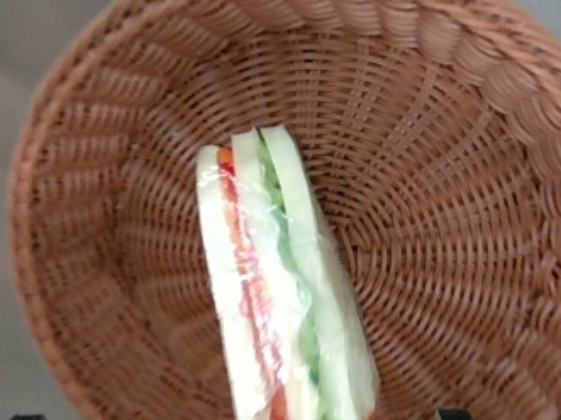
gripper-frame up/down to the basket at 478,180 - Up by 2.7 cm
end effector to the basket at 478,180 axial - 15.5 cm
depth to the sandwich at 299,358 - 25.2 cm
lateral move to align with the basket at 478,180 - Right by 10.4 cm
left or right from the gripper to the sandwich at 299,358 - Right
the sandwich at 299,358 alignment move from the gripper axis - Right by 1.7 cm / down by 3.0 cm
